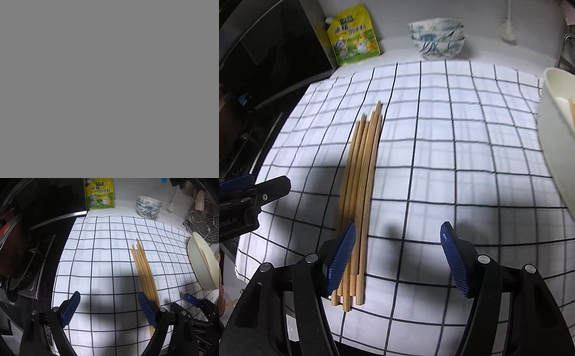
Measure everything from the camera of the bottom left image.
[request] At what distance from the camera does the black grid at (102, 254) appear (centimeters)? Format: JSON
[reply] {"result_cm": 21.1}
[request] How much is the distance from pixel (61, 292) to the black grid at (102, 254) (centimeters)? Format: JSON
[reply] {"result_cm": 13.7}
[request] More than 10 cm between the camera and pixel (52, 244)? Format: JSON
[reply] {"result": true}
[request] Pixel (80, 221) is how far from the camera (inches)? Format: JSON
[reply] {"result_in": 10.2}
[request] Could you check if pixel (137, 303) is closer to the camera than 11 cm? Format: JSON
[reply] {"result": false}
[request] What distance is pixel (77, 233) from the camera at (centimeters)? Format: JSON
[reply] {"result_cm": 23.6}
